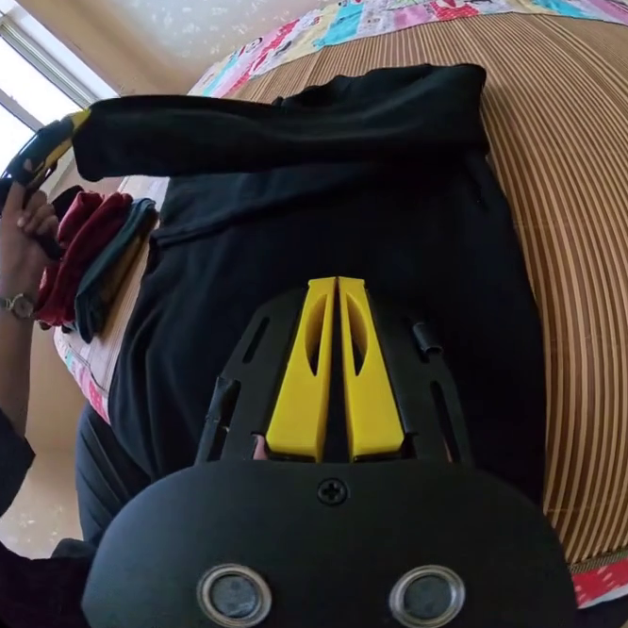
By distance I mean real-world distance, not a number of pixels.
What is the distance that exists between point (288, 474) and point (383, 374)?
0.041 meters

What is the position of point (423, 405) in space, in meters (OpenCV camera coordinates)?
(0.030, 0.026, 0.068)

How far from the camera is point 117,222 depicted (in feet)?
1.471

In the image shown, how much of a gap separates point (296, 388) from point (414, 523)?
1.84 inches

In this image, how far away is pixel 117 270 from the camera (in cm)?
46.3

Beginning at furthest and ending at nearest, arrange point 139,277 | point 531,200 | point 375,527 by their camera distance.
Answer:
point 139,277
point 531,200
point 375,527

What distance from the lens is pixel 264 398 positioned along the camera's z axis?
0.242ft

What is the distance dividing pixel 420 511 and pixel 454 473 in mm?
11

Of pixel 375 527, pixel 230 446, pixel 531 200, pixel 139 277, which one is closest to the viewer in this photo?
pixel 375 527

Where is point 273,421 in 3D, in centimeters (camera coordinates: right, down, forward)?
(-1.1, 2.9, 6.8)

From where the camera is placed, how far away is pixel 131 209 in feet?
1.541

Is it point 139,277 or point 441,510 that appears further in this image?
point 139,277

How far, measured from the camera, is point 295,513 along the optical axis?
0.045 metres

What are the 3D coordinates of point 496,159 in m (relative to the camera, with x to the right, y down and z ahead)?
(0.159, -0.133, 0.173)

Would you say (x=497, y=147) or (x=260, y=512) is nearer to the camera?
(x=260, y=512)

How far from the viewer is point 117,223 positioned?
0.449 metres

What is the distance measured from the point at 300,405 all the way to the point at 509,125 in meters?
0.301

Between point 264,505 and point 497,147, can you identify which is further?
point 497,147

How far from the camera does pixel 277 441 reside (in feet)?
0.210

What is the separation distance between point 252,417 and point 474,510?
5.8cm

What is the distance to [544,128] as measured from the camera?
152 millimetres

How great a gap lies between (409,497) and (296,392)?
0.041 m

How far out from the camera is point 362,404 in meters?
0.071
